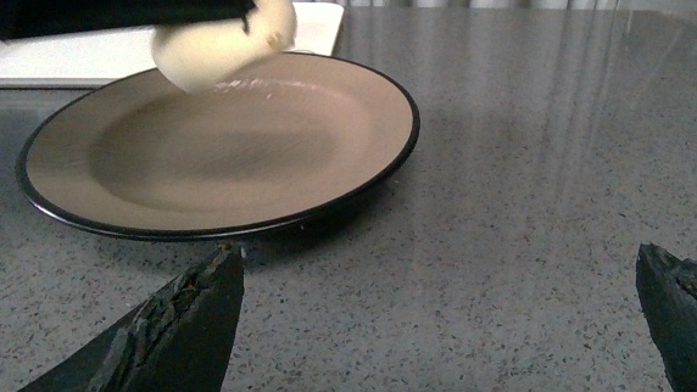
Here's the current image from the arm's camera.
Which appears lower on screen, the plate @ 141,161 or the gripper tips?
the gripper tips
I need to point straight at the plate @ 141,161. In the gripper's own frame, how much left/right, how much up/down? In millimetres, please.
161 mm left / 85 mm down
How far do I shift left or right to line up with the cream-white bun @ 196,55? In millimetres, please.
88 mm left
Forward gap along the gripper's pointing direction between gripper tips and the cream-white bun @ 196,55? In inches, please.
~4.5 in
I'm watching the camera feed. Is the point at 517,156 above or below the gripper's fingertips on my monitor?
above
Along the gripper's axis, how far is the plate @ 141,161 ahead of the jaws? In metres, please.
~0.177 m
